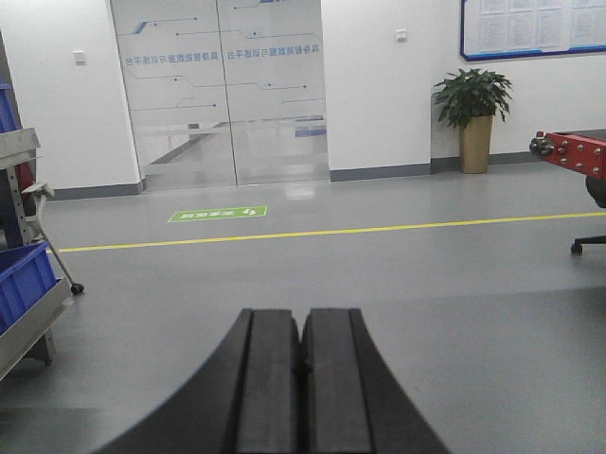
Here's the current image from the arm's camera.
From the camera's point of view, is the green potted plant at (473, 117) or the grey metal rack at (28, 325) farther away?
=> The green potted plant.
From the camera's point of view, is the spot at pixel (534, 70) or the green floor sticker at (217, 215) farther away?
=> The spot at pixel (534, 70).
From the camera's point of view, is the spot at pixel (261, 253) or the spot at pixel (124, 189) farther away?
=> The spot at pixel (124, 189).
